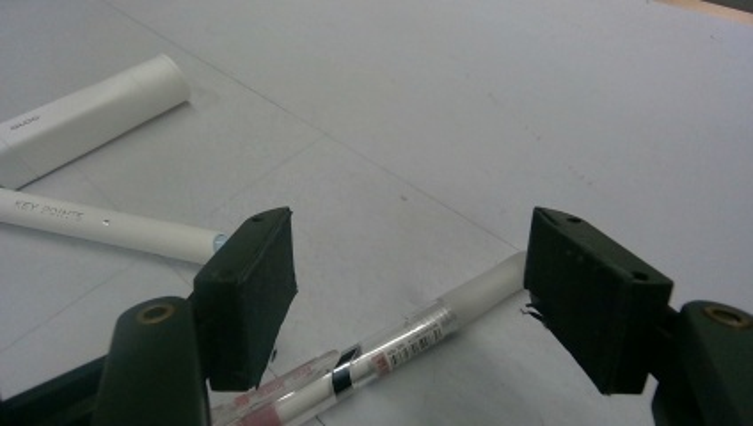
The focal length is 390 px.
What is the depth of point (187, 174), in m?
0.173
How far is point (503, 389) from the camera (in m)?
0.117
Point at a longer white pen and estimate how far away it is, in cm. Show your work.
Position in the image: (137, 233)
Opposite edges: (108, 241), (114, 212)
Span in the image = √((114 − 108)² + (241 − 212)²) = 30 px
Real span ≈ 1.1 cm
Depth = focal length × real span ÷ span in the image = 390 × 1.1 ÷ 30 = 14.3 cm
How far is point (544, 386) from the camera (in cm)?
11.8
